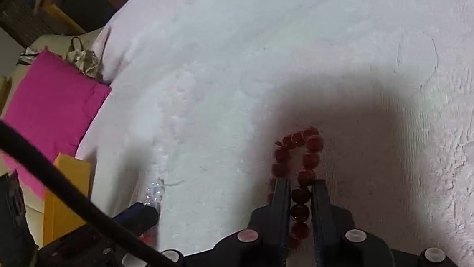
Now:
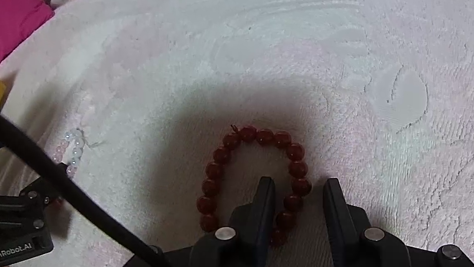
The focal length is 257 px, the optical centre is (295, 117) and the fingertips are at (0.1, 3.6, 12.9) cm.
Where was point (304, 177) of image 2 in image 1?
[315, 167]
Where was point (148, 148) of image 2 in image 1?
[213, 176]
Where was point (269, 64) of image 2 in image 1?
[287, 74]
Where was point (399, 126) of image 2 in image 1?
[410, 91]
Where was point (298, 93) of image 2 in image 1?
[313, 92]
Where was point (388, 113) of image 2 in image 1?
[397, 83]
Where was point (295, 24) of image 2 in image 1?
[302, 28]
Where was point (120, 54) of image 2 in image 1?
[174, 106]
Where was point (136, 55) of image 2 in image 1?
[186, 103]
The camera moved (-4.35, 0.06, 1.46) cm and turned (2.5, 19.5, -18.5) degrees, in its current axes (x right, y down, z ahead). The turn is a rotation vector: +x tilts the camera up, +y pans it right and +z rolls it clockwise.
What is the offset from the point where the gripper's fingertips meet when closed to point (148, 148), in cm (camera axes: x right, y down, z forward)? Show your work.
In image 1: (213, 176)
Lens distortion: too large to triangulate
Depth by eye ≈ 13.6 cm
Right of the camera ≈ -8.9 cm
Down from the camera ≈ 1.9 cm
Offset = (right, down, depth) - fingertips = (-8.9, 1.9, 13.6) - (0.1, 3.6, 12.9) = (-9.0, -1.7, 0.7) cm
Is that point where the fingertips would close? no
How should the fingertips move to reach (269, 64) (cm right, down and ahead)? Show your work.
In image 1: (287, 74)
Lens distortion: small
Without the rotation = (287, 74) rotated by (-2.5, -19.5, 18.5) degrees = (211, 68)
Shift in x = 211 - 269 = -58 px
Pixels from centre = 211 - 295 = -84 px
Depth = (focal length · move right - pixels from centre · move ahead) / shift = (257 · (-4.35) - (-84) · 1.46) / (-58) = (-1117.95 - (-122.64)) / (-58) = -995.31 / (-58) = 17.2 cm
Right of the camera = (x - centre x) · depth / focal length = (269 - 295) · 17.2 / 257 = -1.7 cm
Down from the camera = (y - centre y) · depth / focal length = (64 - 117) · 17.2 / 257 = -3.5 cm
Offset = (right, down, depth) - fingertips = (-1.7, -3.5, 17.2) - (0.1, 3.6, 12.9) = (-1.8, -7.1, 4.3) cm
Is that point where the fingertips would close? no
